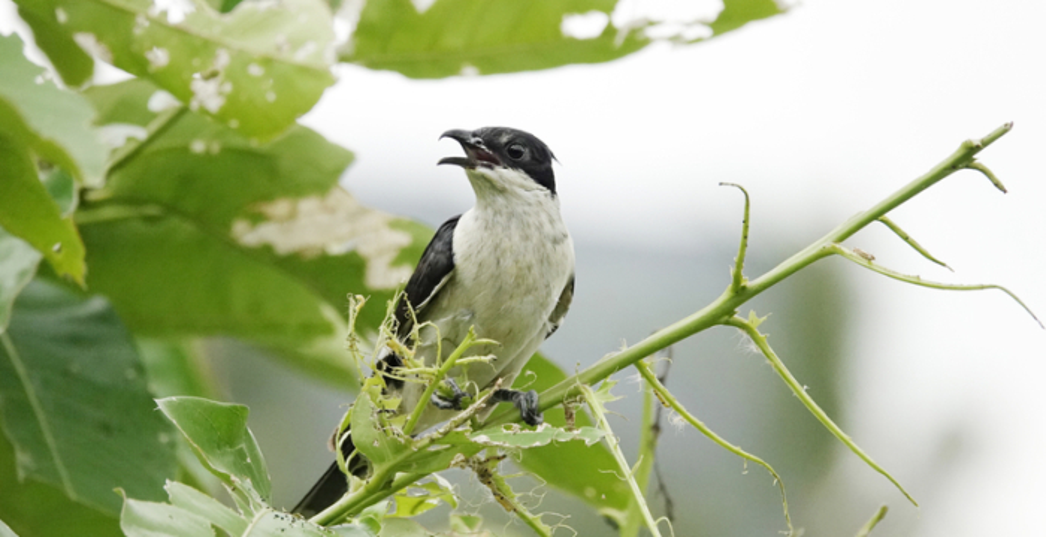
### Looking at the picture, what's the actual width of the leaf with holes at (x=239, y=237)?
5.3 inches

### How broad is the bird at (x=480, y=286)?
2.9 inches

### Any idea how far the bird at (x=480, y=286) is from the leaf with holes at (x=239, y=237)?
4.8 inches

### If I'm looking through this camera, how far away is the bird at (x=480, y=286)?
29.0 inches

